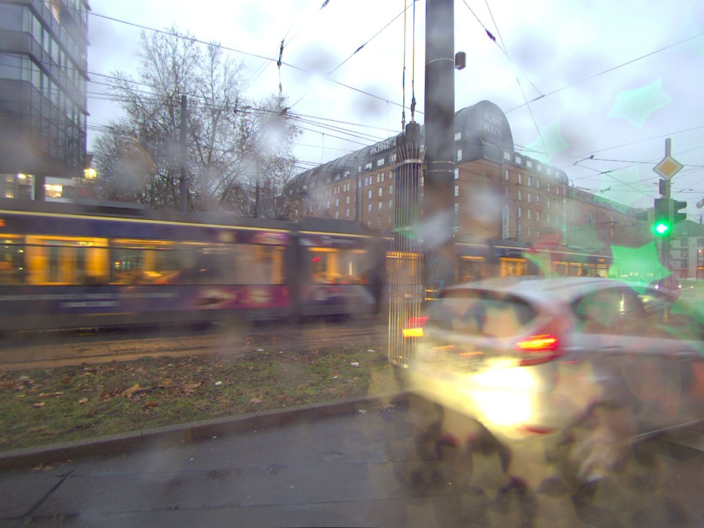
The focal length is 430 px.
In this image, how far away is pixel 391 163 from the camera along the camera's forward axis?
630 centimetres

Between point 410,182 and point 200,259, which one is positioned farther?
point 200,259

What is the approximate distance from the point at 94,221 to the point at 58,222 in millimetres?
798

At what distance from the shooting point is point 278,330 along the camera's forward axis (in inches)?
467

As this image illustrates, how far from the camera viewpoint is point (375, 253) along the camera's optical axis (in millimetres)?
6363

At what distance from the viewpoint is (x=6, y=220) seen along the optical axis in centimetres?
977

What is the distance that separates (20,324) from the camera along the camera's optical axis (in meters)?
9.84

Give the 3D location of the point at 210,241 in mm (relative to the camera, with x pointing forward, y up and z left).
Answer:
(12500, 643, 4156)

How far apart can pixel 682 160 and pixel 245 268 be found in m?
11.4

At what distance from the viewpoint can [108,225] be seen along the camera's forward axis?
10986 mm

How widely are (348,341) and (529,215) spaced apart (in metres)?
76.6

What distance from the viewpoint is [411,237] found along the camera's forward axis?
20.2 feet

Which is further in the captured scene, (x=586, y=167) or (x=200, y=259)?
(x=200, y=259)

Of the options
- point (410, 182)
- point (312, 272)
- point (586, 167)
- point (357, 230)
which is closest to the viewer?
point (410, 182)

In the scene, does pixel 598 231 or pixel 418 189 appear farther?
pixel 598 231

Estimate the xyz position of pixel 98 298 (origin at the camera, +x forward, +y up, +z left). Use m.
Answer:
(10.82, -0.87, 6.51)

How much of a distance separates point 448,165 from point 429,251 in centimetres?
123

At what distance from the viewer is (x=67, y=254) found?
1042 cm

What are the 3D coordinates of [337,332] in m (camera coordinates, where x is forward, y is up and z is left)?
(11.36, -1.73, 0.39)

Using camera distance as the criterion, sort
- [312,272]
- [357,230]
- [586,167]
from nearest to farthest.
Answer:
[586,167] → [312,272] → [357,230]

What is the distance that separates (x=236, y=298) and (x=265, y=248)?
1794 millimetres

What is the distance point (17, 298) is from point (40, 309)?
0.54 m

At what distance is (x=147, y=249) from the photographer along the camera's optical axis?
453 inches
